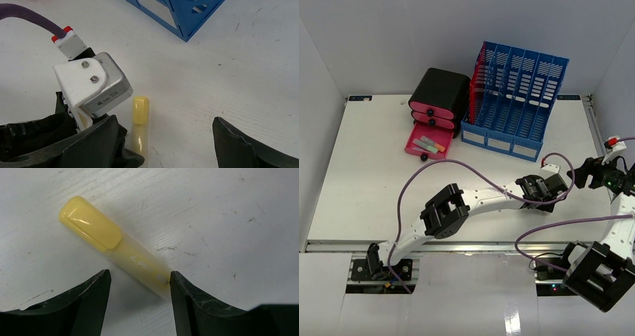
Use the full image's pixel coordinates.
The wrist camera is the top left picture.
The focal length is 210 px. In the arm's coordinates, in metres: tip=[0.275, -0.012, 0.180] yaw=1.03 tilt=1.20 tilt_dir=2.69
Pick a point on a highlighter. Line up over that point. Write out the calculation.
Highlighter: at (140, 119)
Where the gripper would land: (195, 144)
Offset right in the image ≈ -0.080 m
Offset up in the image ≈ 0.035 m
Image right, in the arm's axes = (cos(yaw), sin(yaw)) = (cos(1.03), sin(1.03)) = (0.515, 0.857)
Image up, in the arm's axes = (-sin(yaw), cos(yaw)) = (-0.857, 0.515)
Move = offset right × image right + offset up × image up = -0.080 × (0.515, 0.857) + 0.035 × (-0.857, 0.515) = (-0.071, -0.051) m
Goal = tip + move = (0.275, -0.012) + (-0.071, -0.051) = (0.204, -0.063) m
Distance to move = √((-0.071)² + (-0.051)²) = 0.087 m
Lined up to begin with (within 0.02 m)? 0.087 ≥ 0.02, so no
